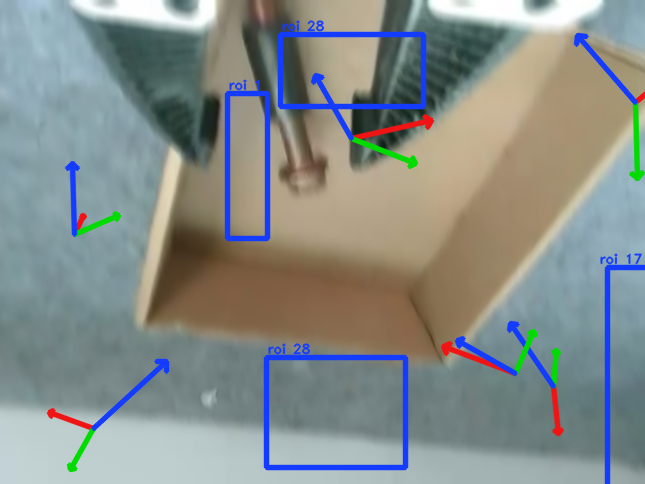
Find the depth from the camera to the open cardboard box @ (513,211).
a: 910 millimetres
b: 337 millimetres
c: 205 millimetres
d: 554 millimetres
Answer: c
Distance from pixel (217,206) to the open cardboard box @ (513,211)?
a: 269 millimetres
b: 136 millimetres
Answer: b
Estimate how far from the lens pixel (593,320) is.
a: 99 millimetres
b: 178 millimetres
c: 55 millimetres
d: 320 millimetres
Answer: d
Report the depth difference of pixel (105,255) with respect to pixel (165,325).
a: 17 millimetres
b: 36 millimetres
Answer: b
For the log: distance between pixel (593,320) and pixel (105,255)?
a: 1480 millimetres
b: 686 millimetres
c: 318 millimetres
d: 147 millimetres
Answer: c
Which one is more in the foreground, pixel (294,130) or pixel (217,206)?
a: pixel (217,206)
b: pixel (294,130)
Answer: b
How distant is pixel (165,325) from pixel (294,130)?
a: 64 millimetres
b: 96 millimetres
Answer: b
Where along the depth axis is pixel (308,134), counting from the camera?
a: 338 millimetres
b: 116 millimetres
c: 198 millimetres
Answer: c
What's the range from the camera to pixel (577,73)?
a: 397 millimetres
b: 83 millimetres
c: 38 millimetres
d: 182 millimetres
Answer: d
